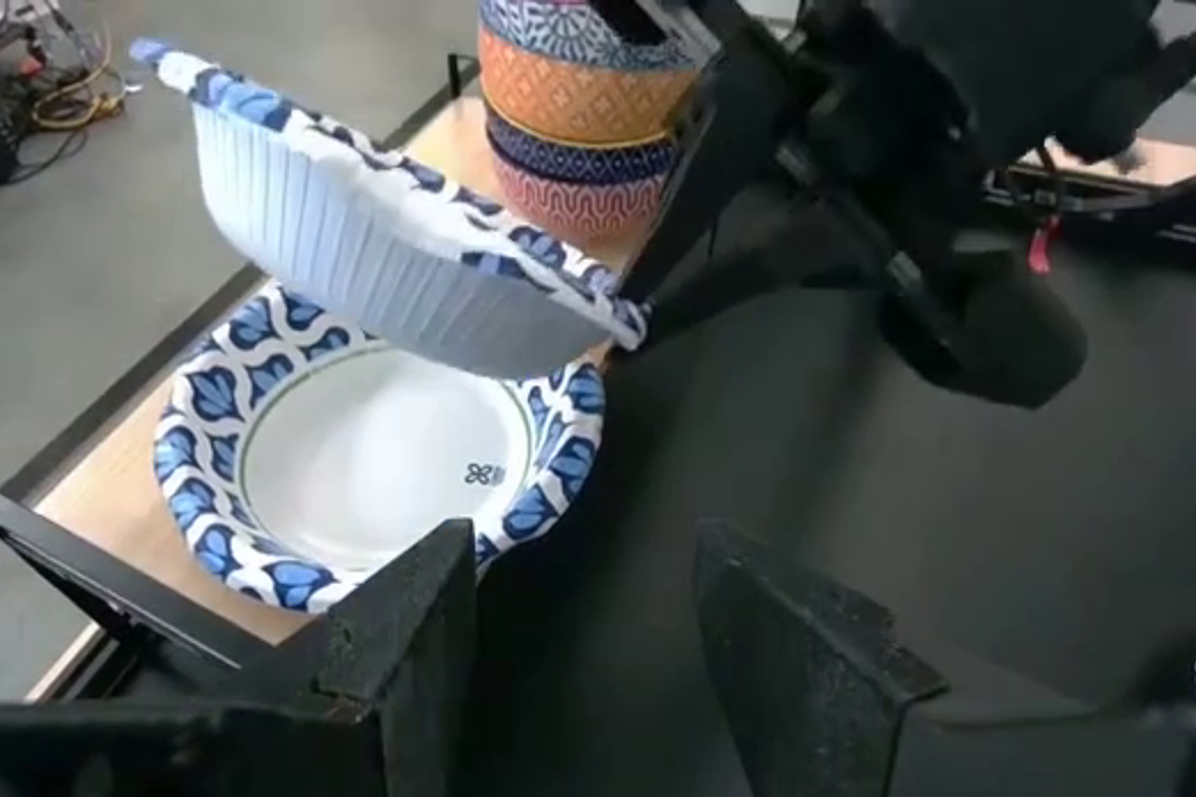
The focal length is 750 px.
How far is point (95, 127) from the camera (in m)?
2.606
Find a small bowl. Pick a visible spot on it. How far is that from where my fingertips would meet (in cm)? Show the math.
Where the fingertips would meet: pixel (587, 550), depth ≈ 11.0 cm
Small bowl: pixel (570, 102), depth ≈ 33.6 cm
Ahead = object depth - fingertip depth = 33.6 - 11.0 = 22.6 cm
Right of the fingertips ≈ 1.4 cm
Down from the fingertips ≈ -16.3 cm
Distance = √(ahead² + right² + down²) = √(22.6² + 1.4² + (-16.3)²) = 27.9 cm
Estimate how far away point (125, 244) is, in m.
2.161
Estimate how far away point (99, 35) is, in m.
3.068
